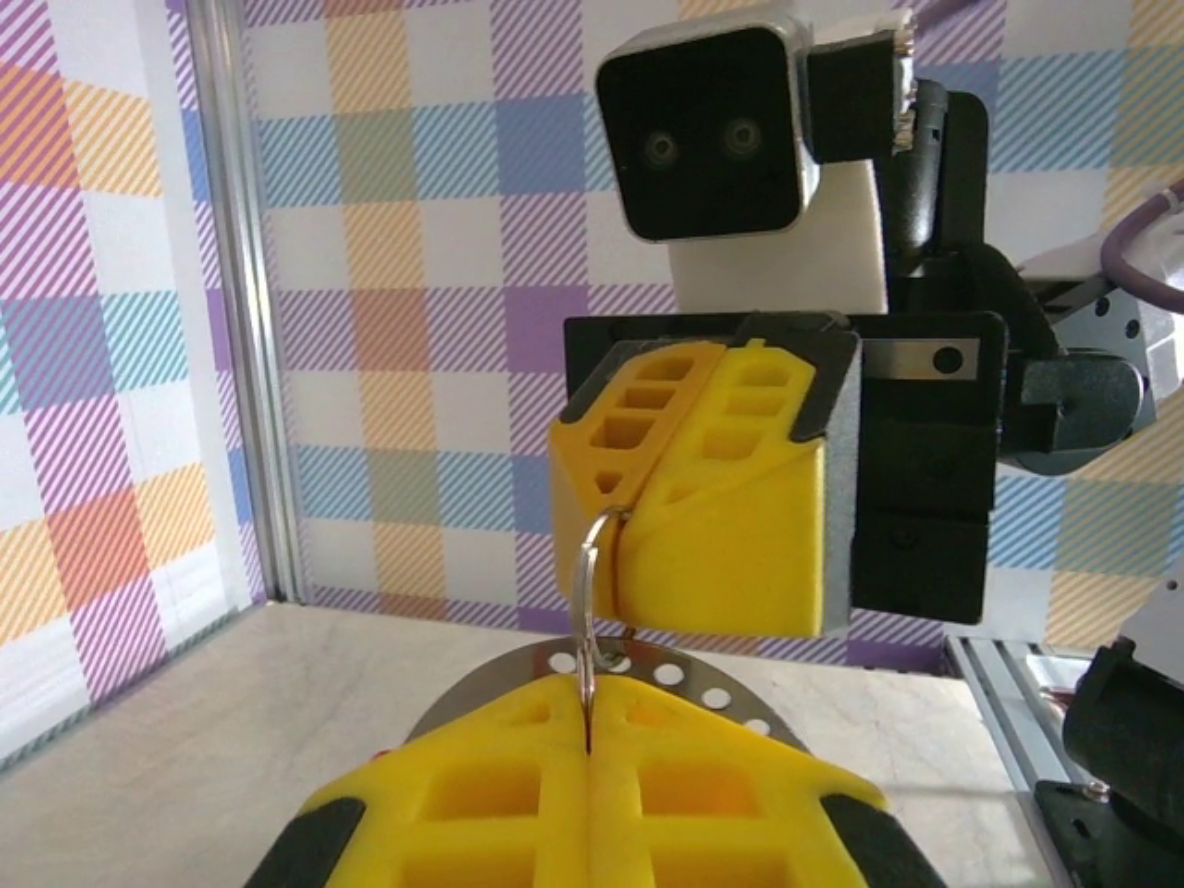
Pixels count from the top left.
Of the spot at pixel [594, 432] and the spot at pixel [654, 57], the spot at pixel [654, 57] is higher.
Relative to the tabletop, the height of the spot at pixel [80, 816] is 0 in.
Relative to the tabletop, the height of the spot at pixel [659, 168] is 15 in.
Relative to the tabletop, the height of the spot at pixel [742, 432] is 13 in.
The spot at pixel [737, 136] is 15 in above the tabletop.
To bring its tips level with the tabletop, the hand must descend 12 in.
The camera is 14 in above the tabletop.
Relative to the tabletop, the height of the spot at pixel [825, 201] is 14 in.
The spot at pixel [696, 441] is 13 in above the tabletop.
